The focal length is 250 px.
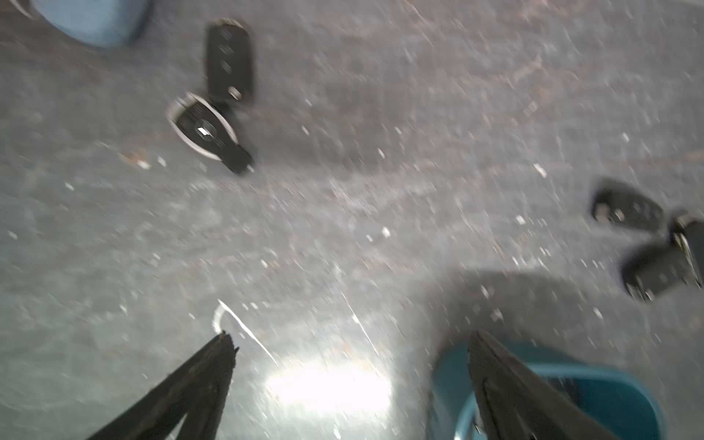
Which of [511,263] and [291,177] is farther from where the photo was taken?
[511,263]

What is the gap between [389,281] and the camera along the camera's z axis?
227mm

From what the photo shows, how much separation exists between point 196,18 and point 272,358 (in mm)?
286

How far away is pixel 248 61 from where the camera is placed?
20.5 cm

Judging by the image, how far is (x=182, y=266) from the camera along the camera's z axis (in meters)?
0.208

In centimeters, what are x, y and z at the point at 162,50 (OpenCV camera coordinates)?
(-16.3, -13.0, 21.3)

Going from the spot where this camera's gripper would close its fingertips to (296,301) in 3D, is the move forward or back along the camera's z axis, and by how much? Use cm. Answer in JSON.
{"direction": "forward", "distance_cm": 12.2}

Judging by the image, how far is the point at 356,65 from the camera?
0.231m

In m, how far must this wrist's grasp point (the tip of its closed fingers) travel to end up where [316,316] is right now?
0.132

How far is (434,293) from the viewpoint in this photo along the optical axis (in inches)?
9.10

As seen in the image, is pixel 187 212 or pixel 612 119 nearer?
pixel 187 212

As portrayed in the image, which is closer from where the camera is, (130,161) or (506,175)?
(130,161)

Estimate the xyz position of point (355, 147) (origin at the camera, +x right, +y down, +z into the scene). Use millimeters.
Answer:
(4, -55, 227)

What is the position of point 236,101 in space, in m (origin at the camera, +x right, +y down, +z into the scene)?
(-0.097, -0.086, 0.207)

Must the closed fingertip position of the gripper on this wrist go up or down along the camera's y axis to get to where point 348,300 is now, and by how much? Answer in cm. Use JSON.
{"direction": "down", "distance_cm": 2.5}

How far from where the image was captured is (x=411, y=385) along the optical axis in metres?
0.225

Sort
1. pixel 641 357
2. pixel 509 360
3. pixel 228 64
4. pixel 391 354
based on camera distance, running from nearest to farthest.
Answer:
pixel 509 360, pixel 228 64, pixel 391 354, pixel 641 357

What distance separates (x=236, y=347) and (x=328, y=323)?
7.7 centimetres

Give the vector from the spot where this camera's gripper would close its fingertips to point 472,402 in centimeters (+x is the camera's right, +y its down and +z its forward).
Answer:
(8.0, 6.8, 6.8)

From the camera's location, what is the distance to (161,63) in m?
0.213

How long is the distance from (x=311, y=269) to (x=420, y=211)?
11.2 centimetres

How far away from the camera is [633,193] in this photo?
23.7 cm

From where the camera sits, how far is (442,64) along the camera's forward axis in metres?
0.241

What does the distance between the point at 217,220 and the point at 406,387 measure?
0.219 meters

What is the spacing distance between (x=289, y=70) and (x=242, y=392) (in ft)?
0.875

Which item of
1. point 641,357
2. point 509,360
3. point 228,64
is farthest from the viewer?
point 641,357

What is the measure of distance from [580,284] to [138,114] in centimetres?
43.9
